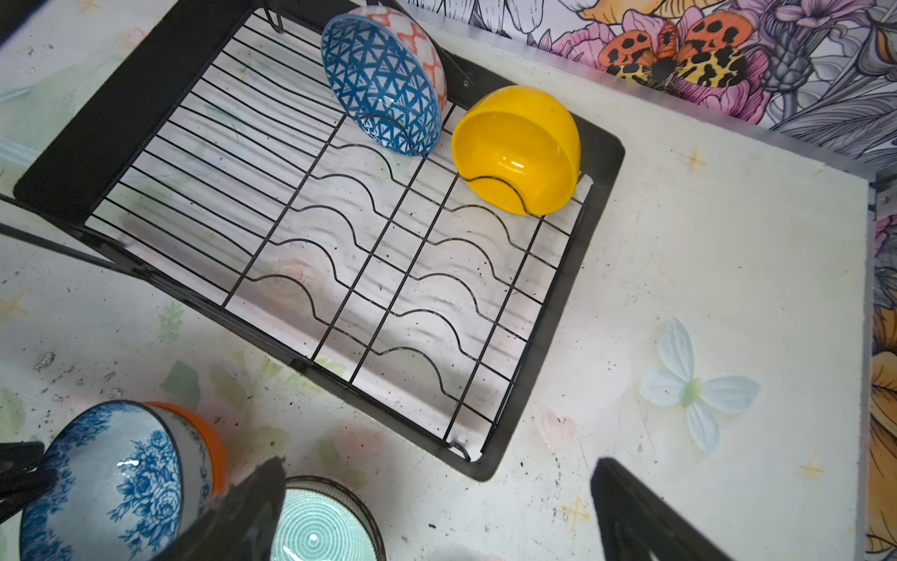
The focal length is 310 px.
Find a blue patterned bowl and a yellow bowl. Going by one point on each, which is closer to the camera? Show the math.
Blue patterned bowl: pixel (110, 511), depth ≈ 22.7 cm
Yellow bowl: pixel (515, 137), depth ≈ 27.0 cm
Comparison: 22.7 < 27.0
Closer: blue patterned bowl
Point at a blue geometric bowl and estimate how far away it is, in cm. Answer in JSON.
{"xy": [384, 90], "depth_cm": 30.9}
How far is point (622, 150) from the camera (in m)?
0.268
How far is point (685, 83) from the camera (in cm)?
37.5
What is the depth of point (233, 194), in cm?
30.9
